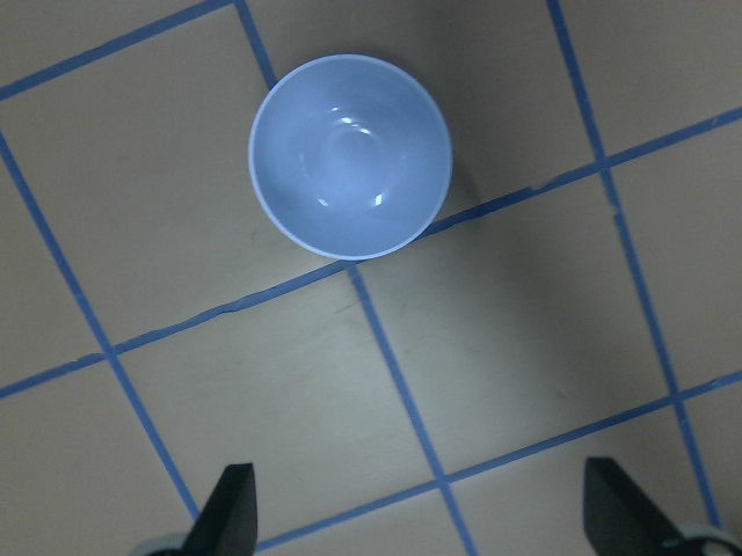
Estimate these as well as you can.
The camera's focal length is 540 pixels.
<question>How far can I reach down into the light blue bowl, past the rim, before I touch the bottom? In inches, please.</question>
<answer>2.5 inches</answer>
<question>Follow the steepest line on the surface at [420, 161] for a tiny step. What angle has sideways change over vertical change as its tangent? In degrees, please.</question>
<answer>28 deg</answer>
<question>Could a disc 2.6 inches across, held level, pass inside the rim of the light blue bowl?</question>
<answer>yes</answer>
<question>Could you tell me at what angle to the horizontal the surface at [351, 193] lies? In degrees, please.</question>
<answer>6 deg</answer>
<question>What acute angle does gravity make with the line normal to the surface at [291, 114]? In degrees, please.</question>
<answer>63 deg</answer>
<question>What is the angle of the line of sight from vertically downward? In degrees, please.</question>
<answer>11 deg</answer>
